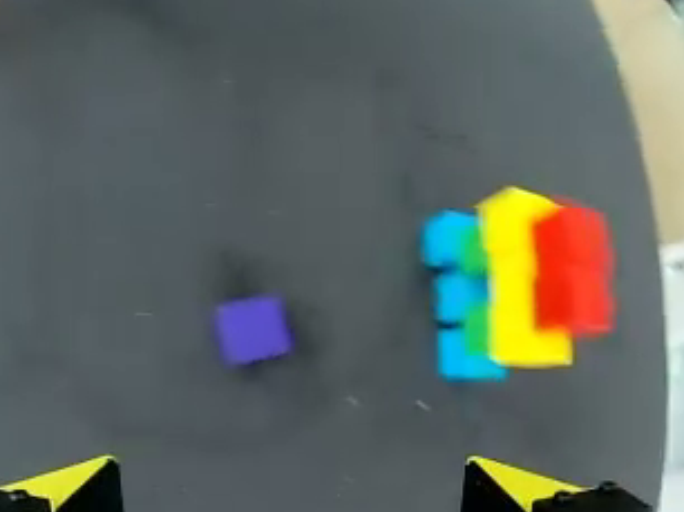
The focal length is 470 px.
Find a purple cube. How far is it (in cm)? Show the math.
Location: (253, 332)
Edge pixels: (220, 337), (285, 321)
Size in the image = √((285 − 220)² + (337 − 321)²) = 67 px
Actual size ≈ 3.3 cm
Distance = focal length × actual size / size in the image = 470 × 3.3 / 67 = 23.1 cm
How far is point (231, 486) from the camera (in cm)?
24.1
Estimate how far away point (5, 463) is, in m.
0.205
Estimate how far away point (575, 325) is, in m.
0.195
